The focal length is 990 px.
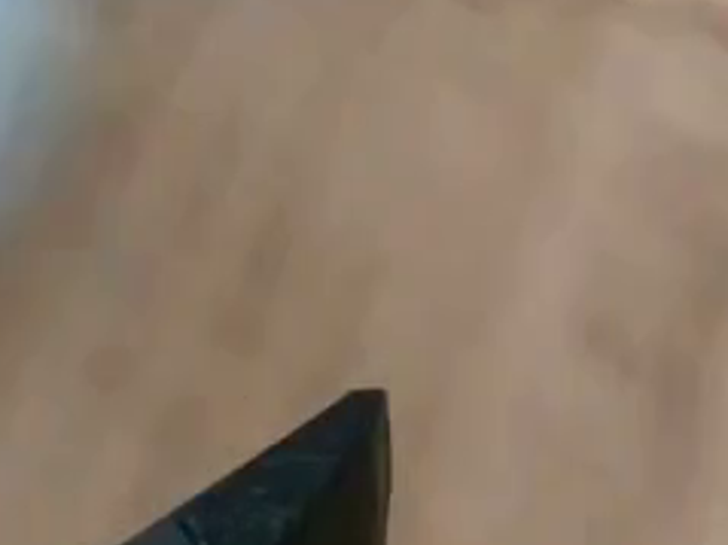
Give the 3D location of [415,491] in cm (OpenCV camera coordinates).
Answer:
(2.2, 8.8, 39.7)

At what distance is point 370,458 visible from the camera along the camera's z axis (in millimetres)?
94

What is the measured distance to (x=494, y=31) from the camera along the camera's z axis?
46.6cm

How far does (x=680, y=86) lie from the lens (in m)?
0.436

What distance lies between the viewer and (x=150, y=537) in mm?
75

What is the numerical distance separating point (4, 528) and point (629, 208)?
294mm

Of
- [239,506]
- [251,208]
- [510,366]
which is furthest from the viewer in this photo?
[251,208]

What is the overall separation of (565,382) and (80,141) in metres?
0.258

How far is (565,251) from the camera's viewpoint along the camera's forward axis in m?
0.419

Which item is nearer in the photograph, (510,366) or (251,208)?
(510,366)

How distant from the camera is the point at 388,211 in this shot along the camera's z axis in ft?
1.456

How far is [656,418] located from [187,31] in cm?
29.3

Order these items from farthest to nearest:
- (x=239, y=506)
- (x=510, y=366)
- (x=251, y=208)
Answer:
(x=251, y=208) → (x=510, y=366) → (x=239, y=506)

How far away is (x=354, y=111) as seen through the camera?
46.6 cm

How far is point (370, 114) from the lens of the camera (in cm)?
46.4

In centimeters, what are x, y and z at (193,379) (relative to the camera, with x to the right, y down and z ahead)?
(-7.1, 4.6, 43.6)

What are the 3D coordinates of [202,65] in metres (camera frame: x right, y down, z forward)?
(-0.076, -0.100, 0.493)

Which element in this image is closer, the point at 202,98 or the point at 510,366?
the point at 510,366

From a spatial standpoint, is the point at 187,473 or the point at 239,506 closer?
the point at 239,506

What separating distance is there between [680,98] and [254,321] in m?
0.214

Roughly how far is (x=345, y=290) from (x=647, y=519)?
0.520 ft

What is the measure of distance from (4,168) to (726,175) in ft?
1.102

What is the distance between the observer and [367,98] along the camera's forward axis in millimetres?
467
